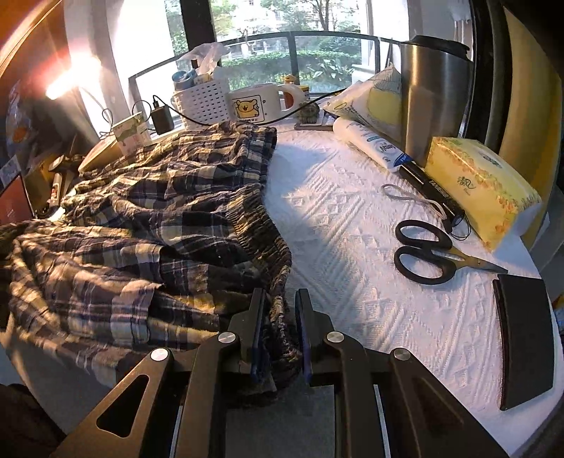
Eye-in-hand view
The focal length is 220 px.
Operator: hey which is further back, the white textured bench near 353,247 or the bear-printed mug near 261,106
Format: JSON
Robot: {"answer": "bear-printed mug"}
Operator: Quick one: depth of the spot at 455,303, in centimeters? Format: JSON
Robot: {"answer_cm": 10.6}
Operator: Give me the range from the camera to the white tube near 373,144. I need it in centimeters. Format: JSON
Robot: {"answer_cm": 22.6}
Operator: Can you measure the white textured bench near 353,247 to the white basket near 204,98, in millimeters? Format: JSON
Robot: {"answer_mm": 368}
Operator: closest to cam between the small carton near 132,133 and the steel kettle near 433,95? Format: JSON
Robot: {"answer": "steel kettle"}
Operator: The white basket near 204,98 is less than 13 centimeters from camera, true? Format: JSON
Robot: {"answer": false}
